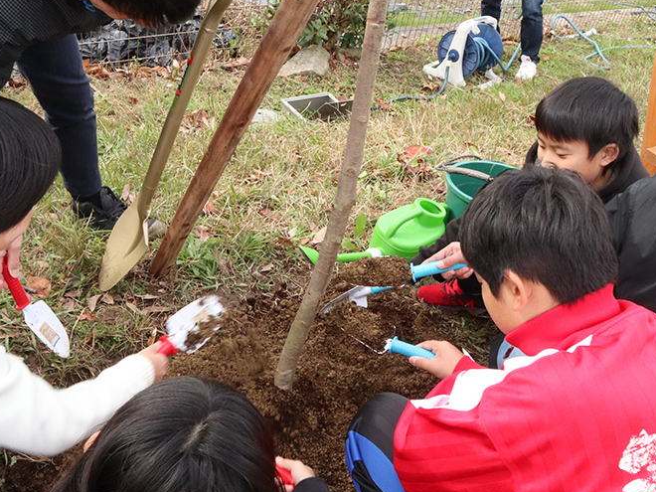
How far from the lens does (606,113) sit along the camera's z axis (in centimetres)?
219

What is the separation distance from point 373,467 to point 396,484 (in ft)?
0.26

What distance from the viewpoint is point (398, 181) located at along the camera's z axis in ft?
11.1

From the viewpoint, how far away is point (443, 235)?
8.12 feet

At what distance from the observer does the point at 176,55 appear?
4387 mm

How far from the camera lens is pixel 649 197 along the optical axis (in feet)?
6.35

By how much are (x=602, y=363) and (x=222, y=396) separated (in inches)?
28.1

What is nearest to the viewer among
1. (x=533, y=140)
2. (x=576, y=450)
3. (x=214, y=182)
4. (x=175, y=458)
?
(x=175, y=458)

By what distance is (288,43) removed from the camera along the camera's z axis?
180 centimetres

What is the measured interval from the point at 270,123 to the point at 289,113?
303mm

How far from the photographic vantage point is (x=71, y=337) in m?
2.13

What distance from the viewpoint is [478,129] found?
401 cm

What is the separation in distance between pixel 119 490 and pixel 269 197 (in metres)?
2.17

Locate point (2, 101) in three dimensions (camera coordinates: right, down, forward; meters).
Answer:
(-0.66, -0.29, 1.18)

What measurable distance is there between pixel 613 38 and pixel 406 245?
5.35m

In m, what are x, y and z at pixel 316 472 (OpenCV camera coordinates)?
(-0.04, 0.70, 1.89)

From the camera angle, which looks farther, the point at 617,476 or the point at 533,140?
the point at 533,140

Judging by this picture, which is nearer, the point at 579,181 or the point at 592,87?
the point at 579,181

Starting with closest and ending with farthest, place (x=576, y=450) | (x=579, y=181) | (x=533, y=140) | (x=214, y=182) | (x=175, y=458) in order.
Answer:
(x=175, y=458) → (x=576, y=450) → (x=579, y=181) → (x=214, y=182) → (x=533, y=140)

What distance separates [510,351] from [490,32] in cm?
375

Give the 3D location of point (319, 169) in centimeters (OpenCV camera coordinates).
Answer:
(-5, -42, 331)

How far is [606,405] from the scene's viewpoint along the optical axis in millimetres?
1138

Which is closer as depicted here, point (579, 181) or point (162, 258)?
point (579, 181)
